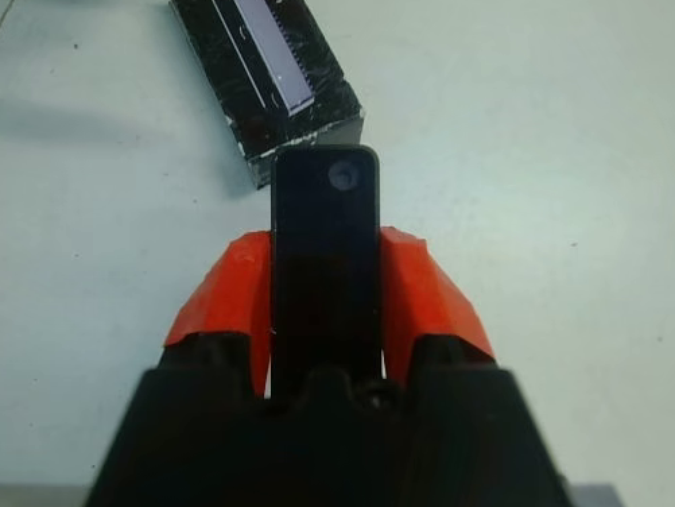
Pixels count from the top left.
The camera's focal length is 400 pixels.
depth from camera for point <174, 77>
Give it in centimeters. 20.5 centimeters
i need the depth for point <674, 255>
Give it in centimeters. 18.9 centimeters
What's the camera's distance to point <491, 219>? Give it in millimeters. 192 millimeters
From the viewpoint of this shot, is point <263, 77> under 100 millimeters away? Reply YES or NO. NO
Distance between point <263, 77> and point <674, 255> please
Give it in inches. 8.0 inches
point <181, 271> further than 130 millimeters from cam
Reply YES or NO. YES
